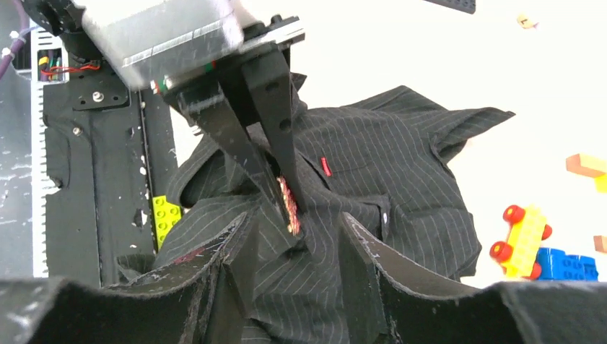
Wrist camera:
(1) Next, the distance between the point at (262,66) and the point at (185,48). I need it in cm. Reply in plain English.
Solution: The point at (262,66) and the point at (185,48) are 5.3 cm apart.
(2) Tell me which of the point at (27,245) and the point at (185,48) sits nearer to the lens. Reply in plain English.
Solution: Checking the point at (27,245) against the point at (185,48), the one with less depth is the point at (185,48).
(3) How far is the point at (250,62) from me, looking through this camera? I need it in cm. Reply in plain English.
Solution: The distance between the lens and the point at (250,62) is 14.6 cm.
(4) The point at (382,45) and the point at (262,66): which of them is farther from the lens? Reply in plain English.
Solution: Of the point at (382,45) and the point at (262,66), the one sitting further away is the point at (382,45).
